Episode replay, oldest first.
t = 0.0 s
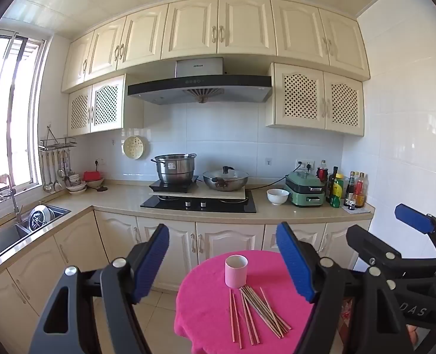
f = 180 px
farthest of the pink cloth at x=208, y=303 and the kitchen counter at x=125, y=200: The kitchen counter
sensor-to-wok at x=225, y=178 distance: 46.5 inches
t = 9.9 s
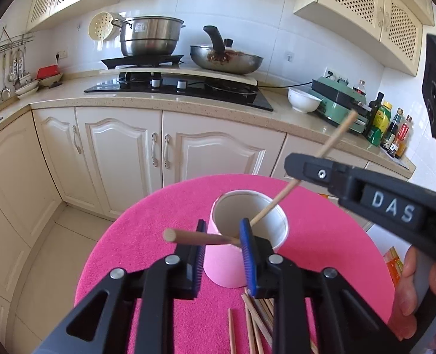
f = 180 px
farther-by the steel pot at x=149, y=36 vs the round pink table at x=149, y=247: 12.0 inches
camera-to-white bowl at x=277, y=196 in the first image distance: 45.1 inches
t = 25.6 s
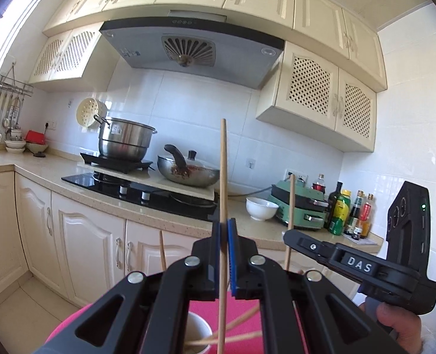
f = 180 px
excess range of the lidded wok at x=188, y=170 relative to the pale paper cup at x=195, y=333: 21.5 inches
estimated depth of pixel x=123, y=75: 41.1 inches
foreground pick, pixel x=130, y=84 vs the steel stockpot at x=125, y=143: The steel stockpot at x=125, y=143
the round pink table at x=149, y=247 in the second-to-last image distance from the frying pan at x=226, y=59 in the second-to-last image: 24.7 inches
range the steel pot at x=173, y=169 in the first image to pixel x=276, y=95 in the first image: 33.2 inches
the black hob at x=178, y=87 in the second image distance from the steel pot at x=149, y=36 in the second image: 11.4 inches
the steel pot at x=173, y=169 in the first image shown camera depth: 47.3 inches
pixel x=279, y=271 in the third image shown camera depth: 2.8 inches
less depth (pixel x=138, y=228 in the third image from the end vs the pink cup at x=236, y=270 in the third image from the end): The pink cup at x=236, y=270 in the third image from the end
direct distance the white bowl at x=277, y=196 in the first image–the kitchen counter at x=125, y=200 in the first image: 43.3 inches
